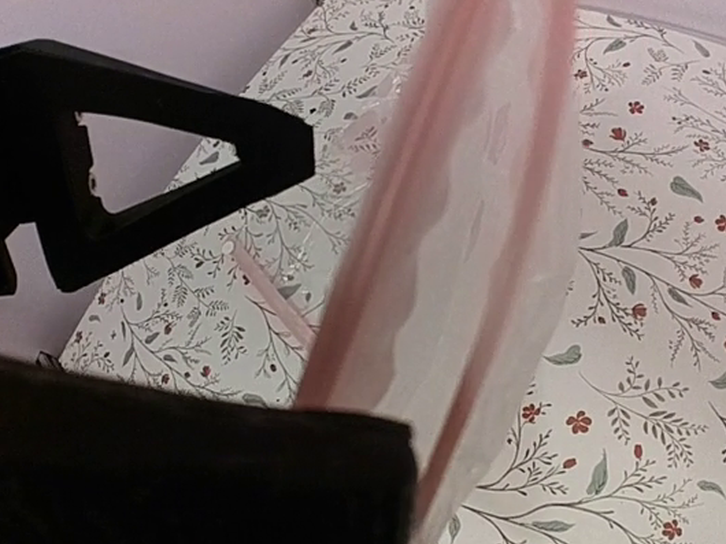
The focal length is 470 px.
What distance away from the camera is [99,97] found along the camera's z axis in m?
0.089

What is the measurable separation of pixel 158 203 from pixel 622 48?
1.612 feet

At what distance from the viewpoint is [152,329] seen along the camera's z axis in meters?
0.488

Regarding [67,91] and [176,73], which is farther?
[176,73]

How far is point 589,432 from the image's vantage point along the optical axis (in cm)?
28.4

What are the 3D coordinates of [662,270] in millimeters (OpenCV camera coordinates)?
(228, 0, 306)

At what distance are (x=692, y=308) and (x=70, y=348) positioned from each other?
2.273ft

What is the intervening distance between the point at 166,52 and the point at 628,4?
602mm

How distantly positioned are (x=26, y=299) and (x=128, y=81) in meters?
0.606

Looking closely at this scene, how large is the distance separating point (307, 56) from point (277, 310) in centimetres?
37.2

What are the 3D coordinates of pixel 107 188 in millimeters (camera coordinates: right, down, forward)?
(-350, -113, 567)

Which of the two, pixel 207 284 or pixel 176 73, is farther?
pixel 176 73

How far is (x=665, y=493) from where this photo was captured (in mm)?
243

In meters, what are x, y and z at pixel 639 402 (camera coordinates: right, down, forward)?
(0.191, 0.091, 0.277)

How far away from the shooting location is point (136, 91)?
91 millimetres

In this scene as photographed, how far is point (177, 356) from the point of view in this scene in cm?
45.6

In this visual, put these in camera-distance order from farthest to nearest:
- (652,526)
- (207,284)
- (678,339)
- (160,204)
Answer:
(207,284) → (678,339) → (652,526) → (160,204)

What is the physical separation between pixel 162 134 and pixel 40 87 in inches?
22.90

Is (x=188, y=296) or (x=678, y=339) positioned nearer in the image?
(x=678, y=339)

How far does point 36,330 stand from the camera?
0.557 metres

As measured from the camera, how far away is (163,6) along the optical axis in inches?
20.79

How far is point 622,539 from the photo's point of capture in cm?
24.2

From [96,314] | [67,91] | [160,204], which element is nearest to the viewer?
[67,91]
